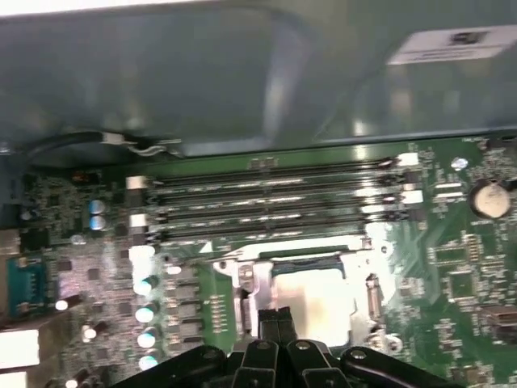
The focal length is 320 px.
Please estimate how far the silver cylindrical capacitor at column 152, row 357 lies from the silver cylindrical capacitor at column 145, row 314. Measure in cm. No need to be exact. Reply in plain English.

In the real scene, the silver cylindrical capacitor at column 152, row 357 and the silver cylindrical capacitor at column 145, row 314 are separated by 3 cm, point to point.

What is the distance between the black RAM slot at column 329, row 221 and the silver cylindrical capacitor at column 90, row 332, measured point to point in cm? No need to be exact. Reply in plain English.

Between the black RAM slot at column 329, row 221 and the silver cylindrical capacitor at column 90, row 332, the distance is 14 cm.

